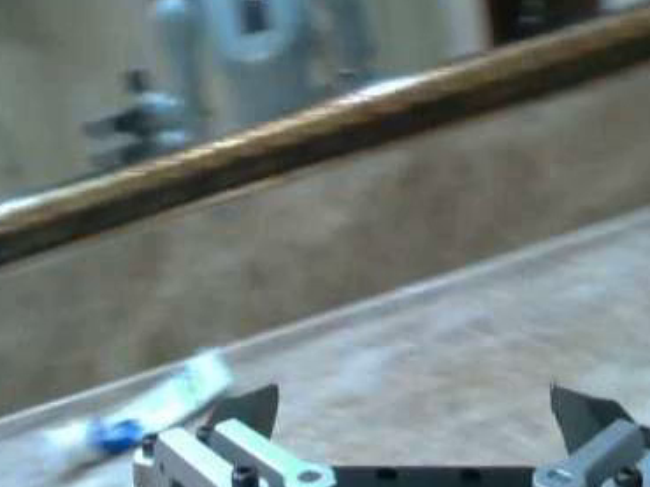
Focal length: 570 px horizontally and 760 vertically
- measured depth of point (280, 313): 26.1 in
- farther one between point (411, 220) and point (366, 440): point (411, 220)
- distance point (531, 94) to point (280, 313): 13.4 in
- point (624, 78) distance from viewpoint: 24.2 in
